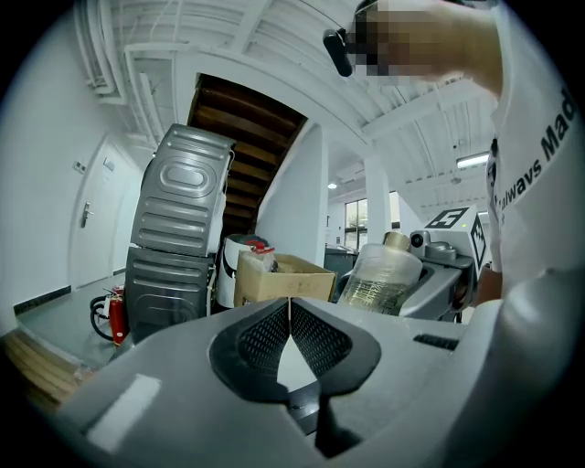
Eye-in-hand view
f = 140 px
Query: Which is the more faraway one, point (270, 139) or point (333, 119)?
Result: point (270, 139)
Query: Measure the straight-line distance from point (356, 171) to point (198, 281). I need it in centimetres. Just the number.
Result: 331
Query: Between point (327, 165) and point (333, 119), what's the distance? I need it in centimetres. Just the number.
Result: 57
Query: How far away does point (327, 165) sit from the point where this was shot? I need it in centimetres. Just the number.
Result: 133
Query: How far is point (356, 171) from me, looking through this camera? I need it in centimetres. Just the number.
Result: 278
